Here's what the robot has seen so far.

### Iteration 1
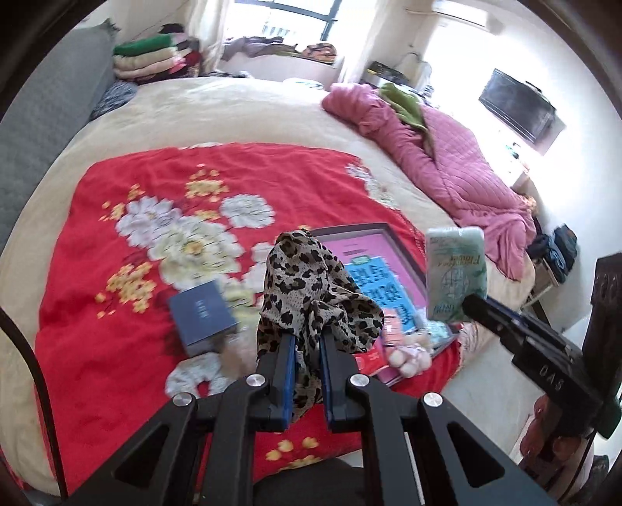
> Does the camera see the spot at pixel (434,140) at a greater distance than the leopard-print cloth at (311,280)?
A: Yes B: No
A

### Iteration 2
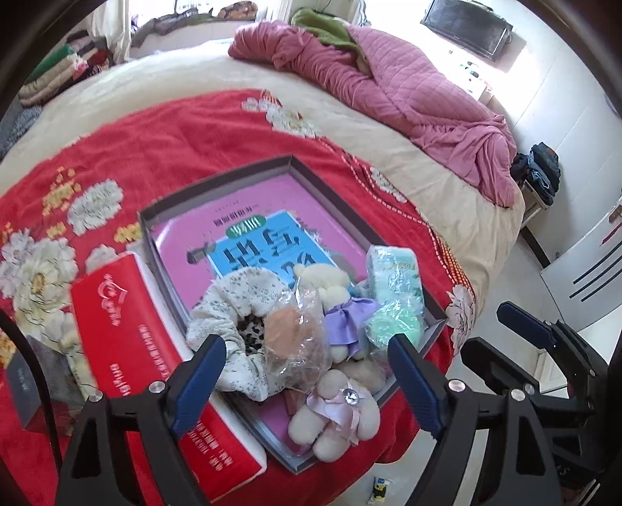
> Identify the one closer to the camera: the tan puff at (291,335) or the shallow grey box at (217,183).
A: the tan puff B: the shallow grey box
A
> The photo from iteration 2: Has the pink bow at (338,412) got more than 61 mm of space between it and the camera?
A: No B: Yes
B
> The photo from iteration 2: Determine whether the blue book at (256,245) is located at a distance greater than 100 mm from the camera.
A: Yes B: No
A
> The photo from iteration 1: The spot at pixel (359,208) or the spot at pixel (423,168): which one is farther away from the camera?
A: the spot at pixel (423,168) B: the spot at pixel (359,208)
A
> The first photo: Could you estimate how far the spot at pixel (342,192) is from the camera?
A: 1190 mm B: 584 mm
B
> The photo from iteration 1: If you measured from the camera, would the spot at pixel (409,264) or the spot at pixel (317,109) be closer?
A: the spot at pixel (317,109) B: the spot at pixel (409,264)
B
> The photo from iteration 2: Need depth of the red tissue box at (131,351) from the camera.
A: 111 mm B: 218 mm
A
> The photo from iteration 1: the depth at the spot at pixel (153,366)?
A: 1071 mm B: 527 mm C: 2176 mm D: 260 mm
D
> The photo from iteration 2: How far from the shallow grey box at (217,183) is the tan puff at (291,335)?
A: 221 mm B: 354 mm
A
